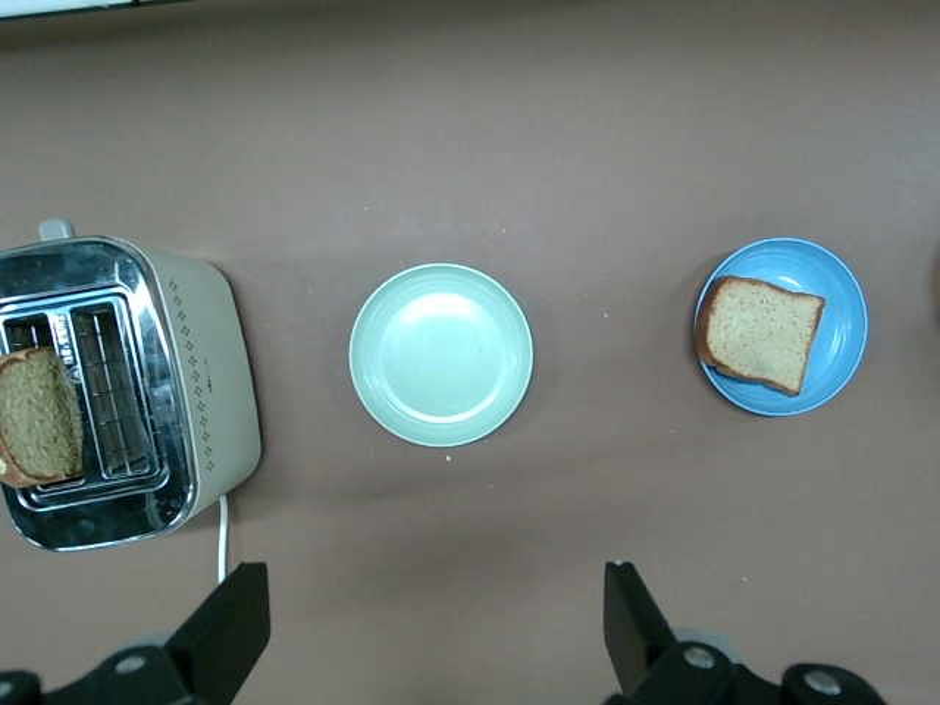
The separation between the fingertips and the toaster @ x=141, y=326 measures 38.9 centimetres.
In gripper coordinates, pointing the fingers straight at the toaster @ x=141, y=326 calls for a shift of 25.4 centimetres to the left and 6.2 centimetres up.
